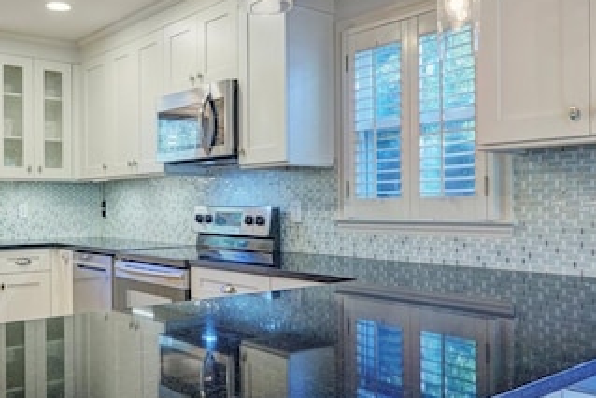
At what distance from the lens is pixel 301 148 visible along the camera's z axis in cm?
307

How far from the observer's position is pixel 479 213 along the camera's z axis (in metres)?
2.62

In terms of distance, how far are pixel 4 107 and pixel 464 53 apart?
11.1 feet

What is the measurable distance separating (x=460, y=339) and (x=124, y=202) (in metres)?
4.07

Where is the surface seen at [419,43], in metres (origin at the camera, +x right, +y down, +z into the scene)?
(0.54, -0.69, 2.88)

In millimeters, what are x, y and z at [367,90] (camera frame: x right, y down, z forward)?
(328, -525, 3108)

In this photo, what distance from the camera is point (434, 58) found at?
282cm

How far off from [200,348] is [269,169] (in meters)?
2.28

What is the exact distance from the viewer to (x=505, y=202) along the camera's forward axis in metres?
2.55

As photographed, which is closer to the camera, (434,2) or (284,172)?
(434,2)

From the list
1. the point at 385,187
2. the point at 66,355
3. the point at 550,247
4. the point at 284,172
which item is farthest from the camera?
the point at 284,172

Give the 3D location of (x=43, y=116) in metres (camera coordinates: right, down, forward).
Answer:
(-1.93, -0.62, 4.68)

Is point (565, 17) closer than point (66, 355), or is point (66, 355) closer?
point (66, 355)

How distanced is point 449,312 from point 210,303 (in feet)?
2.03

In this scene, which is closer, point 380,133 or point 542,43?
point 542,43

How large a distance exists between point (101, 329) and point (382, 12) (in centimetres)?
221

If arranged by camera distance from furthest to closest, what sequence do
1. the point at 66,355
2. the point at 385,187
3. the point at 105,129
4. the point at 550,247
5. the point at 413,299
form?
the point at 105,129 → the point at 385,187 → the point at 550,247 → the point at 413,299 → the point at 66,355

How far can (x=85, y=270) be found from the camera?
159 inches

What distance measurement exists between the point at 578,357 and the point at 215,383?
2.03 feet

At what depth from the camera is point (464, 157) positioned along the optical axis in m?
2.68

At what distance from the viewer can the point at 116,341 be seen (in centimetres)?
123

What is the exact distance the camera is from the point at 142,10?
4024mm

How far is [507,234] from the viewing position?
2.55 meters
